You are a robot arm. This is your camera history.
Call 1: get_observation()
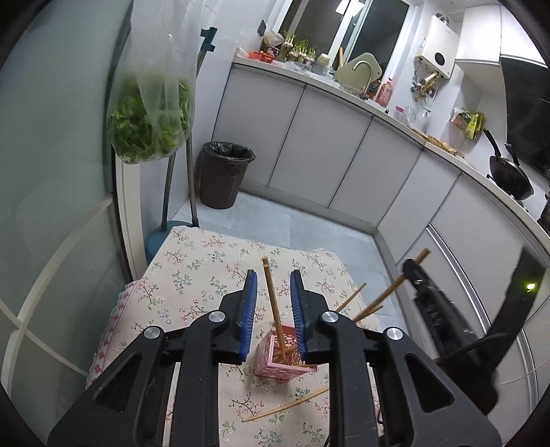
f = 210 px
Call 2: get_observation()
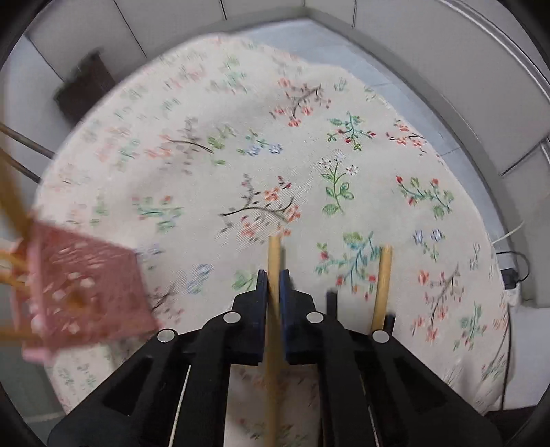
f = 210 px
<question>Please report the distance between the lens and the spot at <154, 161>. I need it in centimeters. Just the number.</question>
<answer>16.6</answer>
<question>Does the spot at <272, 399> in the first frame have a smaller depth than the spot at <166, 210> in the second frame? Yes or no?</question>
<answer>No.</answer>
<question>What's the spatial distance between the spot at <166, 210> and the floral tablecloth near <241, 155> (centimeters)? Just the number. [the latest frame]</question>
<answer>7.7</answer>
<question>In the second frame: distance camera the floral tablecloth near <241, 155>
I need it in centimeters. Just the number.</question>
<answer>16.3</answer>
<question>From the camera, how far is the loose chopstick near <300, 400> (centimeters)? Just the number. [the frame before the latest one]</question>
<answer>28.1</answer>
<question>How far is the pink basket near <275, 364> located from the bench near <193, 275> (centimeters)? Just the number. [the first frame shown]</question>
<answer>26.8</answer>
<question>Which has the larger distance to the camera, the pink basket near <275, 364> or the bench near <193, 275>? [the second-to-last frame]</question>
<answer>bench</answer>
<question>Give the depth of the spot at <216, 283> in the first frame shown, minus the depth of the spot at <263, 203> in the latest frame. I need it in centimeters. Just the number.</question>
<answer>28.8</answer>
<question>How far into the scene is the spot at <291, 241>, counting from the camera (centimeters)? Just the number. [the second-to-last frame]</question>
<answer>110.3</answer>
